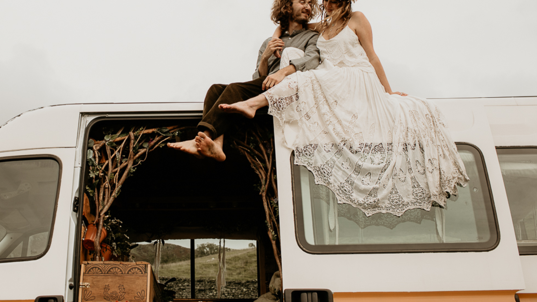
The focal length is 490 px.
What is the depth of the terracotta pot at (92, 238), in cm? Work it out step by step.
Edge pixels: (94, 223), (85, 248)
True size ≈ 20.3 cm
Size in the image = √((94 - 85)² + (248 - 223)²) = 27 px
Depth = focal length × true size / size in the image = 490 × 20.3 / 27 = 368.4 cm
